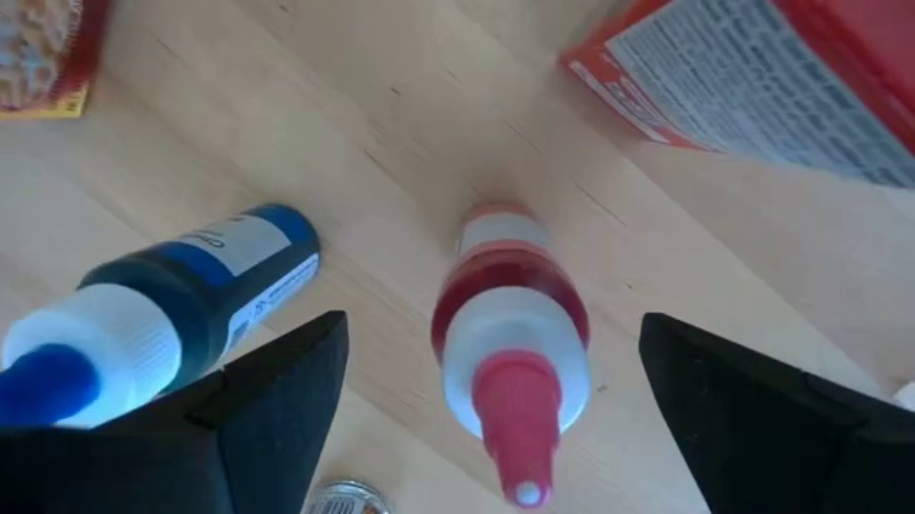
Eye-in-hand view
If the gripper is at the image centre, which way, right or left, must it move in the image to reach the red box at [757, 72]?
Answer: right
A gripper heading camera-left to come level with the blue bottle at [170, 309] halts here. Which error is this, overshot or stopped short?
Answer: stopped short
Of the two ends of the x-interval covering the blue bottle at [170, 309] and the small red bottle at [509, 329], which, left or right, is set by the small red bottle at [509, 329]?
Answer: right
